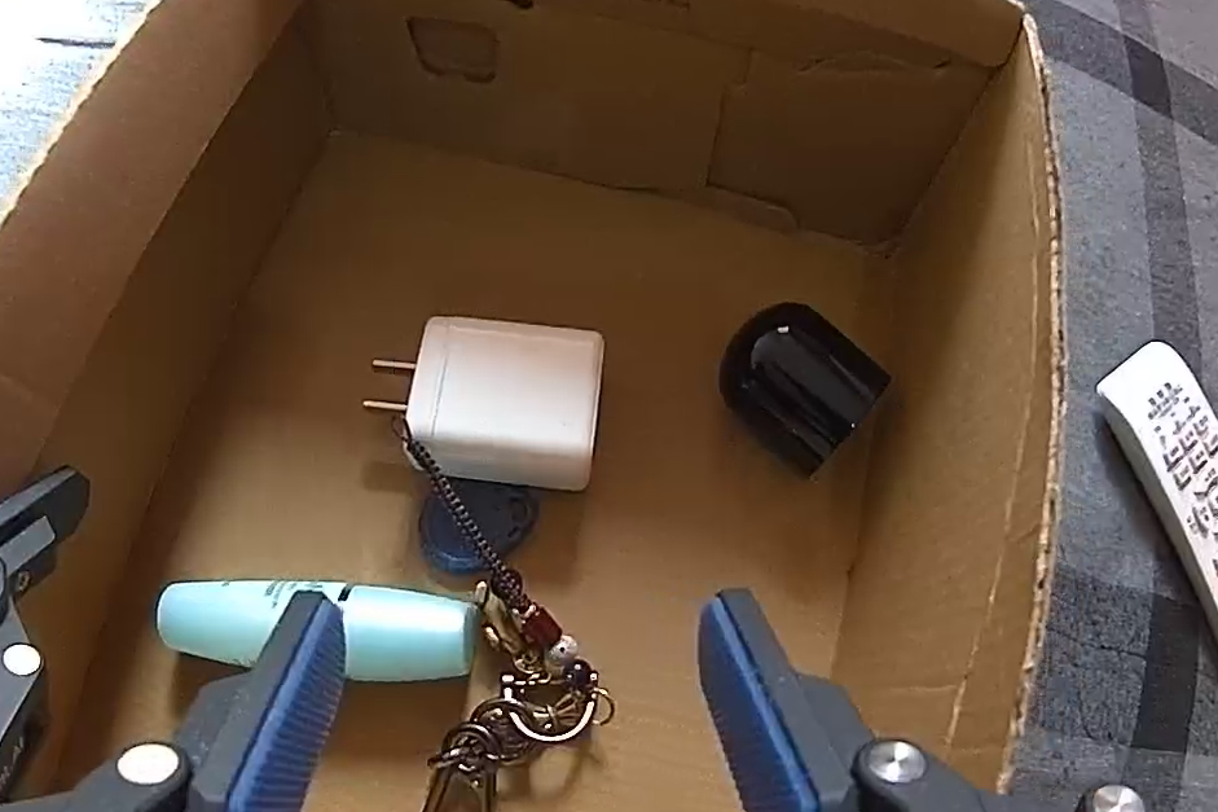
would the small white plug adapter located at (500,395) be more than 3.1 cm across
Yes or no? Yes
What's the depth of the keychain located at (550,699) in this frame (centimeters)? 20.0 cm
